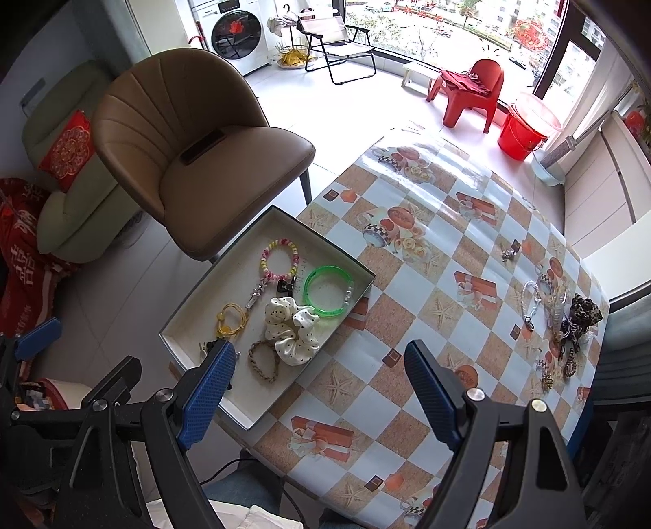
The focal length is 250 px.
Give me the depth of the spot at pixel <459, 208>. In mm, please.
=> In this image, the depth of the spot at pixel <459, 208> is roughly 429 mm.
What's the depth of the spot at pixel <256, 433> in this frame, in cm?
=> Relative to the camera, the spot at pixel <256, 433> sits at a depth of 31.5 cm.
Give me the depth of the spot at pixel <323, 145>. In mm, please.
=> The distance between the lens and the spot at pixel <323, 145> is 1253 mm.
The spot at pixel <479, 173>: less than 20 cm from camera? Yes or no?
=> No.
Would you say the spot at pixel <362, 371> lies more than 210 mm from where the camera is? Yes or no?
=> Yes.
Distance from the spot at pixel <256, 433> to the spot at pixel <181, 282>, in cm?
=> The direct distance between the spot at pixel <181, 282> and the spot at pixel <256, 433> works out to 91.4 cm.
